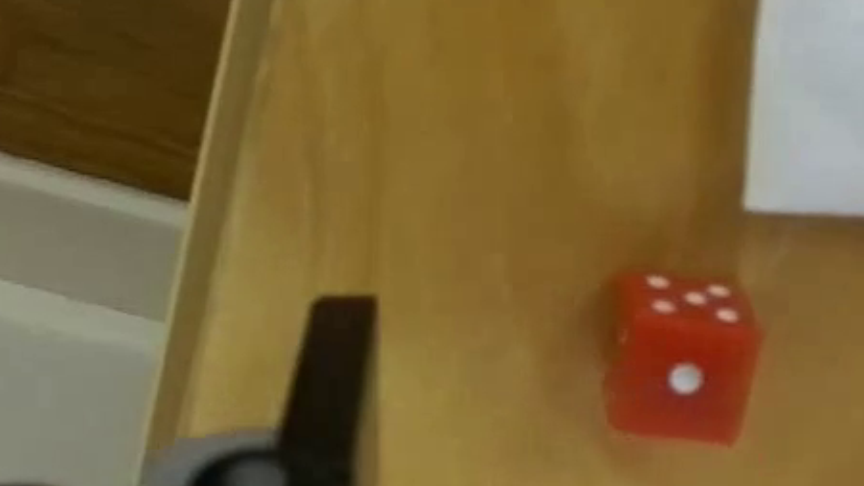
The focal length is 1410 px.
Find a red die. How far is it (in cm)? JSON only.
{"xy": [686, 348], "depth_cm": 16.1}
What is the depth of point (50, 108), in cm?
99.6
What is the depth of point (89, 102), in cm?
99.4
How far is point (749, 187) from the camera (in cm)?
16.3
